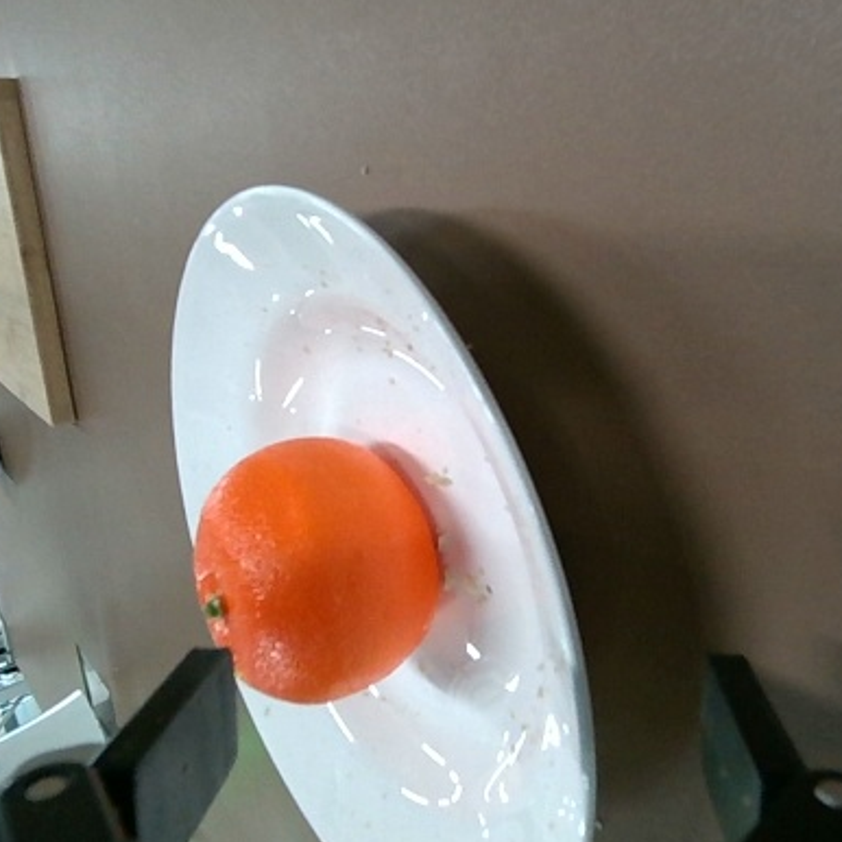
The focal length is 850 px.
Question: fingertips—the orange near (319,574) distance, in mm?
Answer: roughly 72 millimeters

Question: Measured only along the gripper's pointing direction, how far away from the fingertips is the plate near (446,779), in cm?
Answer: roughly 8.3 centimeters

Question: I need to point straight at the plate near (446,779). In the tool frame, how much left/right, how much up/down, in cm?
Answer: left 1.4 centimeters, then down 7.5 centimeters

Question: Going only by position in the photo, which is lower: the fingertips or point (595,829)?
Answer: point (595,829)

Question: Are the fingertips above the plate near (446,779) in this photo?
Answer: yes

